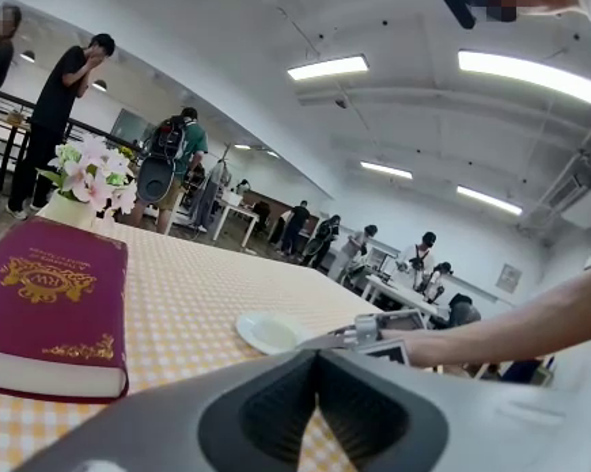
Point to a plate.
269,332
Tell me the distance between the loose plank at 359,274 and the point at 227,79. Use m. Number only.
no loose plank in view
